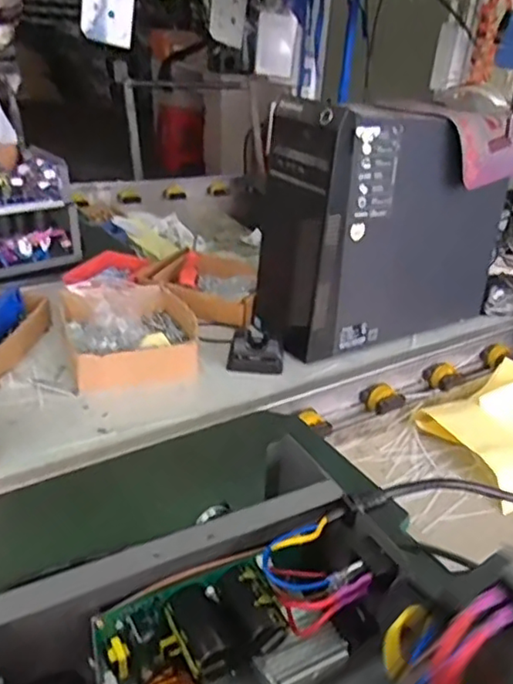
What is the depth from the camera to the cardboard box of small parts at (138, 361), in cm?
94.7
